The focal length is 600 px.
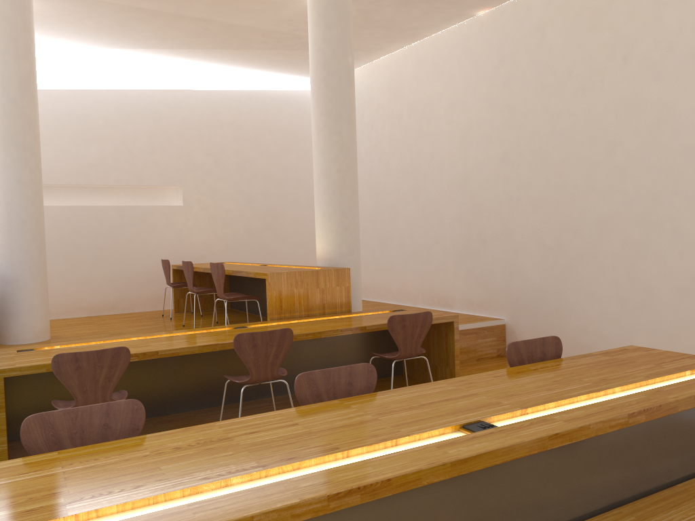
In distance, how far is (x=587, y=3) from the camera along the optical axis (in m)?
5.05

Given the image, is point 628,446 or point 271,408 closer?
point 628,446

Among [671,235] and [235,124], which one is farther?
[235,124]

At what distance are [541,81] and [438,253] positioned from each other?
2.24 metres

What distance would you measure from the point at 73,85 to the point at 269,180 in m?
2.78

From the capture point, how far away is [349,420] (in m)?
2.09

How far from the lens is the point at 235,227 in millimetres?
8451

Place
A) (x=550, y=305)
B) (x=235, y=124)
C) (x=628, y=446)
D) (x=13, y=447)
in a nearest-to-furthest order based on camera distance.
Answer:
(x=628, y=446) < (x=13, y=447) < (x=550, y=305) < (x=235, y=124)

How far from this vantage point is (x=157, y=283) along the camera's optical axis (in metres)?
7.93

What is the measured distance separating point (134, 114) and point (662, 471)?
730 centimetres

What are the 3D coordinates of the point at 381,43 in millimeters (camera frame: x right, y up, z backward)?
(399, 2581, -7142)

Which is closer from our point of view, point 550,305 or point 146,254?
point 550,305

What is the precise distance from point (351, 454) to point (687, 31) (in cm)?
416

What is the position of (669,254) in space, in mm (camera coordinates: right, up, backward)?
(2423, 49, -4529)

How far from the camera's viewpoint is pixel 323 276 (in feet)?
16.5

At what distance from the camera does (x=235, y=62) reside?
7.89 metres

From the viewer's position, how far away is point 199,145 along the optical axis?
8181 millimetres

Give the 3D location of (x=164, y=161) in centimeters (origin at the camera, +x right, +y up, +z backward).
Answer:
(-242, 131, -796)

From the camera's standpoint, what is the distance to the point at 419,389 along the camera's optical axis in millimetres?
2486

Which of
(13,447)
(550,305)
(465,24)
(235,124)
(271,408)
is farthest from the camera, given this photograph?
(235,124)

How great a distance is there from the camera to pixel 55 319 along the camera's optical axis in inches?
289

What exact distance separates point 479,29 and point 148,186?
4.57 metres

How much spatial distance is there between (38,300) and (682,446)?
5307mm
